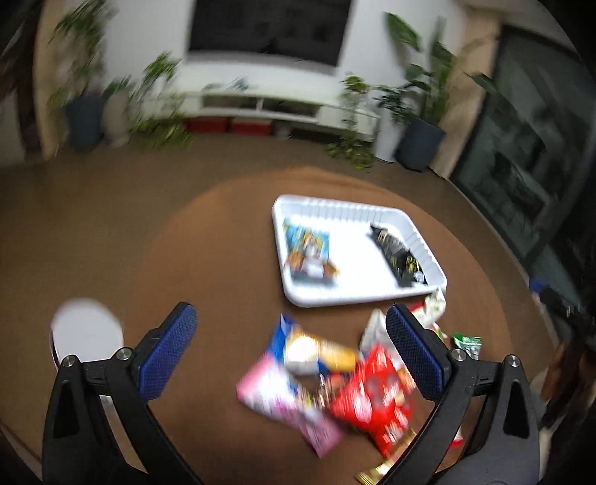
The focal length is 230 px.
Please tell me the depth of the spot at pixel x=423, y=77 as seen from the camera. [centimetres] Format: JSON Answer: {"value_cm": 172}
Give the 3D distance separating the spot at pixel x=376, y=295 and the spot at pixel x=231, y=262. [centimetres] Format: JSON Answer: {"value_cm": 23}
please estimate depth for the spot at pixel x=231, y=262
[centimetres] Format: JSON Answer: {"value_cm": 36}
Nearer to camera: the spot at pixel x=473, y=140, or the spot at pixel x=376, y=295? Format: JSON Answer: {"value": "spot at pixel x=376, y=295"}
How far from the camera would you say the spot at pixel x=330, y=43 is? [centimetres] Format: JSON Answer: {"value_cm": 158}
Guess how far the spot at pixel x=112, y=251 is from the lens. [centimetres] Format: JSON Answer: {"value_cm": 91}
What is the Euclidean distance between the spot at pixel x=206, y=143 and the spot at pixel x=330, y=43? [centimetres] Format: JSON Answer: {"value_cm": 154}
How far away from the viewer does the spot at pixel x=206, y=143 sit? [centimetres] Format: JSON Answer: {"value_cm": 181}
